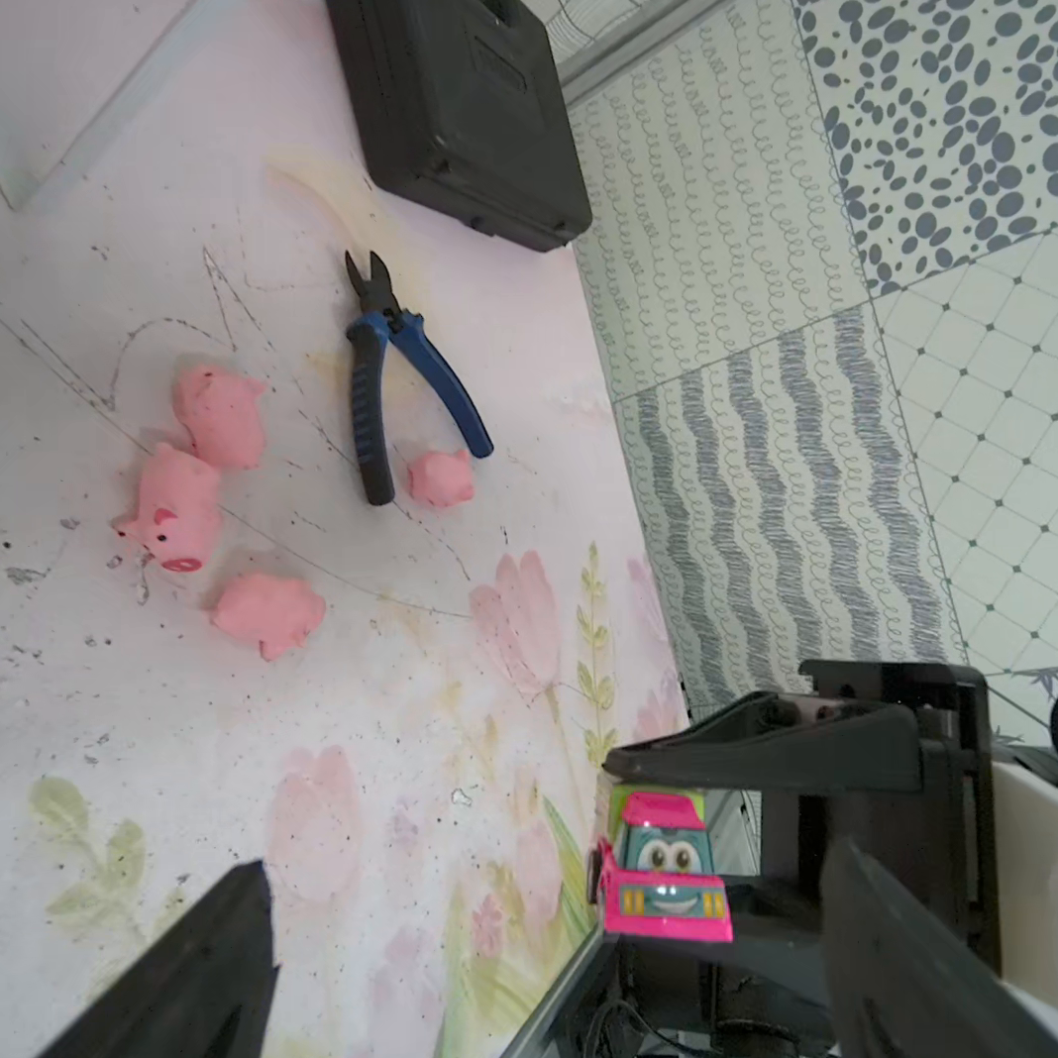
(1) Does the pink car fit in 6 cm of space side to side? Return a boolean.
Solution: True
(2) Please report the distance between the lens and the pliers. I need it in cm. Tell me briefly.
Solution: From the viewpoint of this photo, the pliers is 42.7 cm away.
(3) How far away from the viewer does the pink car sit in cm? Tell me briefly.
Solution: The pink car is at a depth of 15.6 cm.
